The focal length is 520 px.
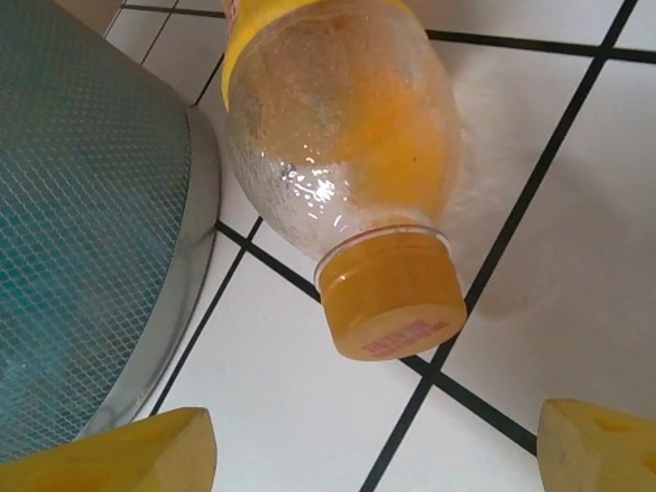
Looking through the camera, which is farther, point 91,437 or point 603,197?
point 603,197

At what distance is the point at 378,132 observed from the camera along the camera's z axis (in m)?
0.12

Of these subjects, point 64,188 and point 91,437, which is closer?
point 91,437

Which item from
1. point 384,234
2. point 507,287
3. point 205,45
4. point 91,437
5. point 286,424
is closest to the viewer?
point 91,437

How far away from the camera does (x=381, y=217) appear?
11.4 cm

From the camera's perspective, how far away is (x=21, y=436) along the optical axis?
191 millimetres

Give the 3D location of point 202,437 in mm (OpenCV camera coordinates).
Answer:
(-21, 33, 89)

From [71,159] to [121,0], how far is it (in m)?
0.36

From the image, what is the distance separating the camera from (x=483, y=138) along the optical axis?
0.15 meters

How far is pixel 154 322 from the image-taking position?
20.5cm

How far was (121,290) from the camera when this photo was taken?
0.635ft

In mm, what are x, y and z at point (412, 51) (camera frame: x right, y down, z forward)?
(21, -49, 127)

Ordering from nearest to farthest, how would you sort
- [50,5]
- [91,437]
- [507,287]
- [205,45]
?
[91,437] → [507,287] → [50,5] → [205,45]

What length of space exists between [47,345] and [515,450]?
15.3cm

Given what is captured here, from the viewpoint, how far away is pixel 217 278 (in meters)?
0.21

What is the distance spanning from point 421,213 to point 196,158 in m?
0.14

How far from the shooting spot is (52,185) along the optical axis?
0.564 feet

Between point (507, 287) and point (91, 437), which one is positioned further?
point (507, 287)

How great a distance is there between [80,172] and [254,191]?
0.08m

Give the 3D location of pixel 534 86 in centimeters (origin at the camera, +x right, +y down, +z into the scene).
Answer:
(6.1, -4.7, 14.8)

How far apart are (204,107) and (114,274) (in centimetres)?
11.9

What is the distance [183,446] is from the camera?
81mm

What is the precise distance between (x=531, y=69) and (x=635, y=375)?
3.63 inches
